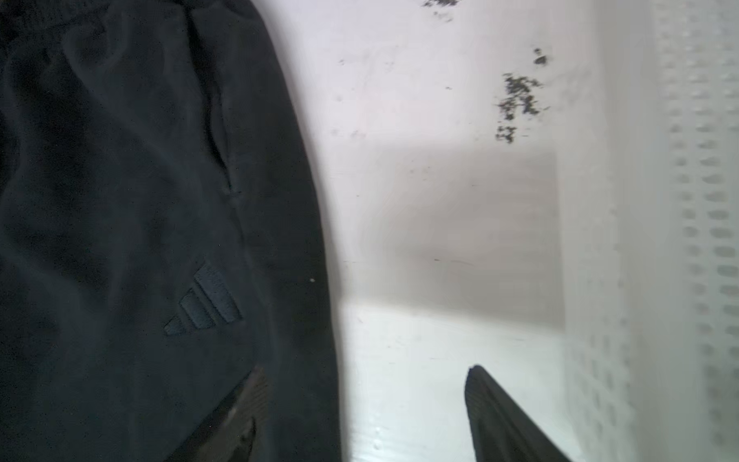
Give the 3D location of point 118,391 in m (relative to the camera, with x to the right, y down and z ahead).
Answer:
(-0.160, 0.095, 0.176)

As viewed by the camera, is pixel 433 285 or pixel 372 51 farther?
pixel 372 51

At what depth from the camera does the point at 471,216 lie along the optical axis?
0.17 m

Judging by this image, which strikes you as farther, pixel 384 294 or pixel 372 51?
pixel 372 51

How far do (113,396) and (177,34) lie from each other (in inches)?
8.65

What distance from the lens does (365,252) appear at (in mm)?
176

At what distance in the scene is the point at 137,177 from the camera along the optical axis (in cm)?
18.2

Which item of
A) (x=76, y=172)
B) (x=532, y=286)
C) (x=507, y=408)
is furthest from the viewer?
(x=76, y=172)

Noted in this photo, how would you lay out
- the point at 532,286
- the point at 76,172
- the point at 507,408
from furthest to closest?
the point at 76,172 → the point at 532,286 → the point at 507,408

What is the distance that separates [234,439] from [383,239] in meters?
0.12

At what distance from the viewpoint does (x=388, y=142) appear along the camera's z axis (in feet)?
0.61

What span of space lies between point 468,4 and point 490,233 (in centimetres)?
15.6

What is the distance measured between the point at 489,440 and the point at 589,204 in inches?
5.76

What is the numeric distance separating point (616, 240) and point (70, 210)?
0.34m

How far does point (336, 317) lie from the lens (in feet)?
0.57

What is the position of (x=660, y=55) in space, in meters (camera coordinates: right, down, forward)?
(0.183, -0.103, 0.169)

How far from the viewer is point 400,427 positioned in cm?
16.0

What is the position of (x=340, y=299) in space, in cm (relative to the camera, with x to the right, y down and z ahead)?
(-1.8, 4.0, 17.4)

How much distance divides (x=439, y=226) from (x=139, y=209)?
0.647ft

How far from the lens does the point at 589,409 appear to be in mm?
150

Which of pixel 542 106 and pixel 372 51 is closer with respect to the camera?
pixel 542 106

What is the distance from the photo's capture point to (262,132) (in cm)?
17.3

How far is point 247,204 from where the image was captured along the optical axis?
0.16 m
